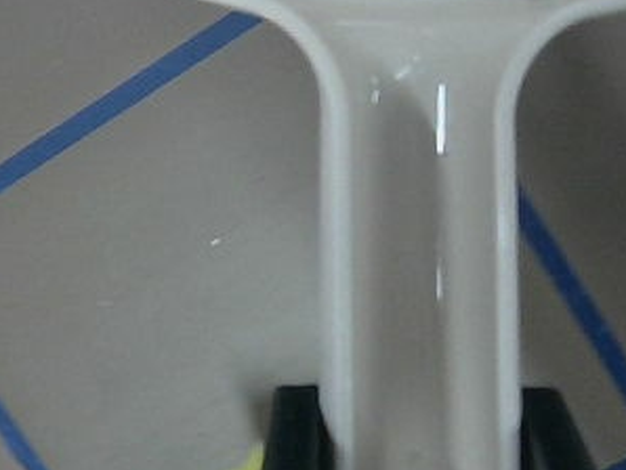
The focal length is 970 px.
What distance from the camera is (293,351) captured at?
0.39 m

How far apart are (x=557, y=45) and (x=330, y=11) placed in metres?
0.23

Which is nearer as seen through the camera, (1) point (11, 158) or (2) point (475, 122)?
(2) point (475, 122)

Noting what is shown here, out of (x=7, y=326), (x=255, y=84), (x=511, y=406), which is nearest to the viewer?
(x=511, y=406)

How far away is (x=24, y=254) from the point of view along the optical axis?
0.40m

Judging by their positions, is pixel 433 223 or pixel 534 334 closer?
pixel 433 223

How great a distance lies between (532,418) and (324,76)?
0.06 m

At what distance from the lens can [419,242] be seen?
0.15m

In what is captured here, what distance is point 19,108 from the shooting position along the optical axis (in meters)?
0.39

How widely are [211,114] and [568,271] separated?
0.502ft

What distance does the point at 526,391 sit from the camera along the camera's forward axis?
0.472 ft

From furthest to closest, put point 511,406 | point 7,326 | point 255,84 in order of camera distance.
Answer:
point 7,326 > point 255,84 > point 511,406

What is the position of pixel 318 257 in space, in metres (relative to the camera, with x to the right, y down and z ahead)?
(0.002, 0.009, 0.388)

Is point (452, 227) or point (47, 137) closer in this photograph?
point (452, 227)

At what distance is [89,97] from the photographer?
0.39 m

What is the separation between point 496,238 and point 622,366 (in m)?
0.26

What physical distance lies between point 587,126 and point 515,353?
248mm

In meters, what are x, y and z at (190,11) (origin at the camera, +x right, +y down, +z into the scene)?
(-0.048, -0.088, 0.381)

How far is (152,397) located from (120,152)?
0.10m

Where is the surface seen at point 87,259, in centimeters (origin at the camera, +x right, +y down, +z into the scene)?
(-9.1, 1.0, 39.7)

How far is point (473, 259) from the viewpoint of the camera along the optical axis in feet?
0.48

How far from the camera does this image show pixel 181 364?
1.310ft

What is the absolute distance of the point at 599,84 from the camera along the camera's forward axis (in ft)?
1.20
